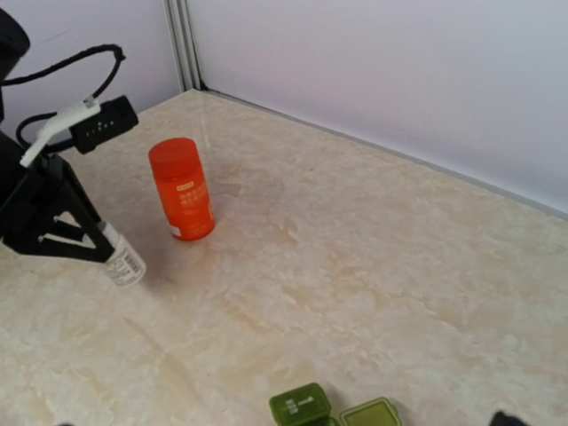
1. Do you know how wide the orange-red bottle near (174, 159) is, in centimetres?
5.0 centimetres
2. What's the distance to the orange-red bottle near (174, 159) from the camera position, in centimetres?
44.9 centimetres
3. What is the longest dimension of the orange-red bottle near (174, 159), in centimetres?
11.5 centimetres
